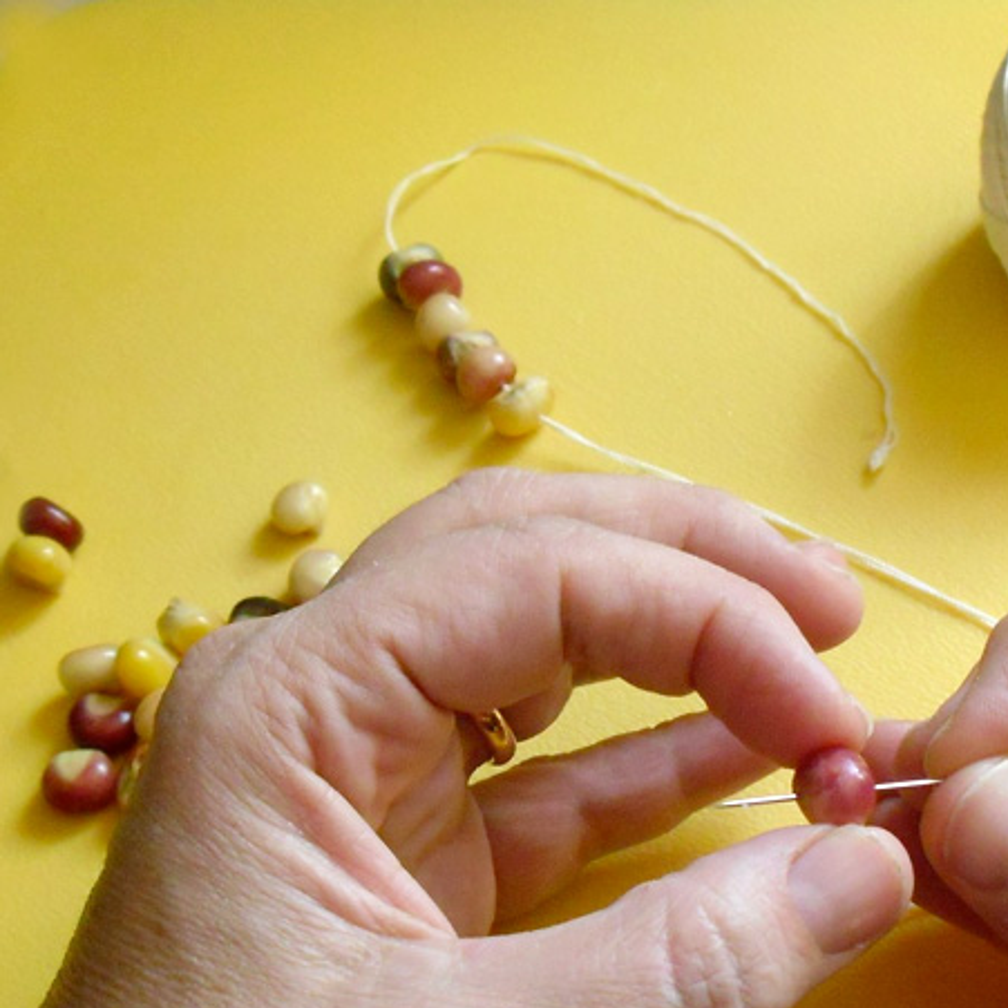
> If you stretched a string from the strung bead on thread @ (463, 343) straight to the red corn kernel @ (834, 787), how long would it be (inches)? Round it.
roughly 5 inches
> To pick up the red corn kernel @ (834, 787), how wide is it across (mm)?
roughly 11 millimetres
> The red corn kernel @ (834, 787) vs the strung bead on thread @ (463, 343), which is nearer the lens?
the red corn kernel
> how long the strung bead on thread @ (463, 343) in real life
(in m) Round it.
roughly 0.04 metres
